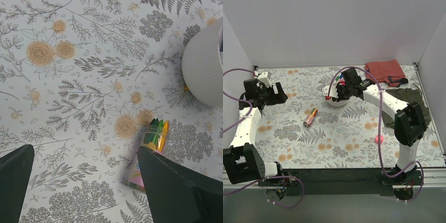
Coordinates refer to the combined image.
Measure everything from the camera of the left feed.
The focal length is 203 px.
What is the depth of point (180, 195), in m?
0.08
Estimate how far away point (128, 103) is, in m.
0.35
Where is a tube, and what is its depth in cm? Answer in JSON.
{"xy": [153, 137], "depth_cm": 31.8}
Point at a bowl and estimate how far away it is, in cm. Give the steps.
Pixel: (214, 72)
Edge pixels: (218, 19), (218, 106)
Span in the image = 106 - 19 = 87 px
Physical span: about 13.8 cm
Distance = focal length * physical span / span in the image = 203 * 13.8 / 87 = 32.2 cm
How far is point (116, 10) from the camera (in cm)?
35.0
